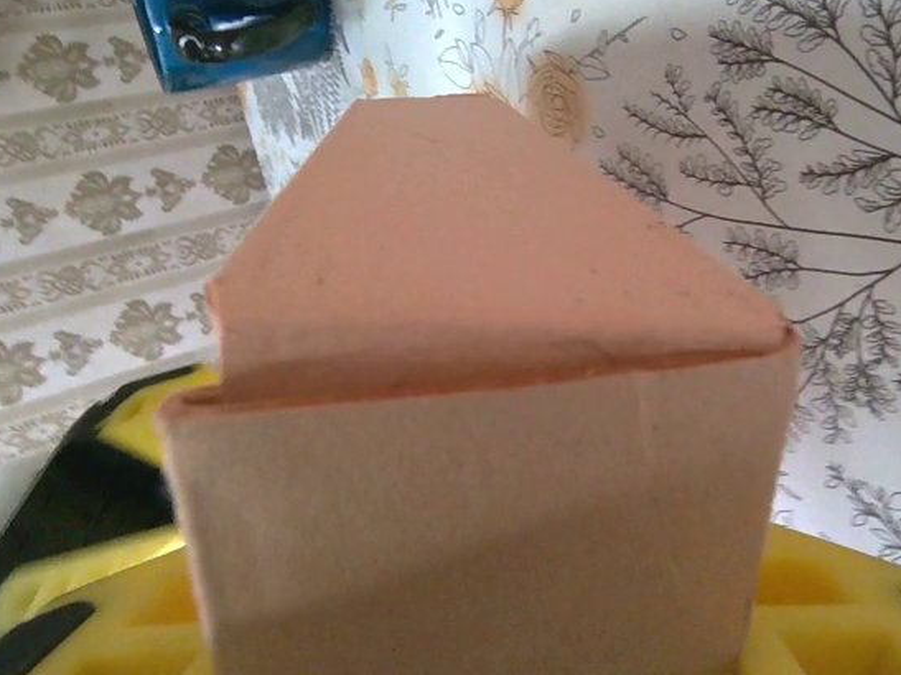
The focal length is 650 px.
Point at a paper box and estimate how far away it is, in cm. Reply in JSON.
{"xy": [485, 445], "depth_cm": 4.9}
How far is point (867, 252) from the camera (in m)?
0.114
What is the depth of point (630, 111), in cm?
15.7
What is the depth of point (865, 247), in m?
0.114
